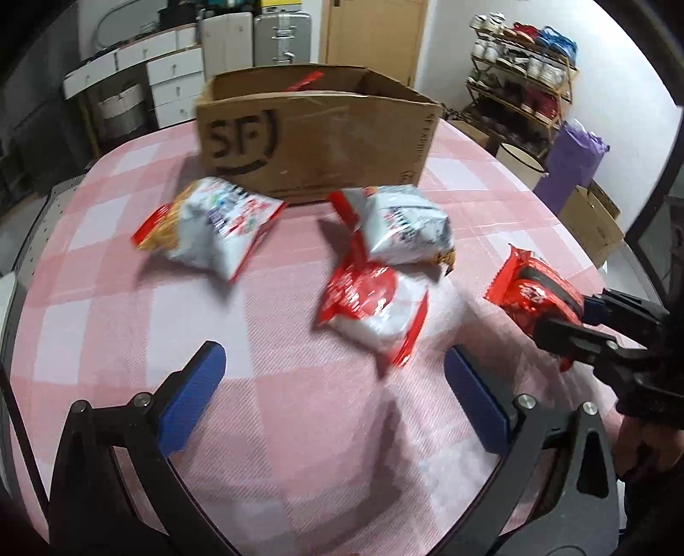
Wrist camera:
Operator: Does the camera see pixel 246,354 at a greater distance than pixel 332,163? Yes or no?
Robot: No.
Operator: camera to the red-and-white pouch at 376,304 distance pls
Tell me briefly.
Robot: From where the picture was taken, the red-and-white pouch at 376,304 is about 6.8 in away.
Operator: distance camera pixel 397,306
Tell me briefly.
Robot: The camera sees pixel 397,306 at a depth of 6.8 in.
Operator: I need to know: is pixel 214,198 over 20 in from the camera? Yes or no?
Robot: No.
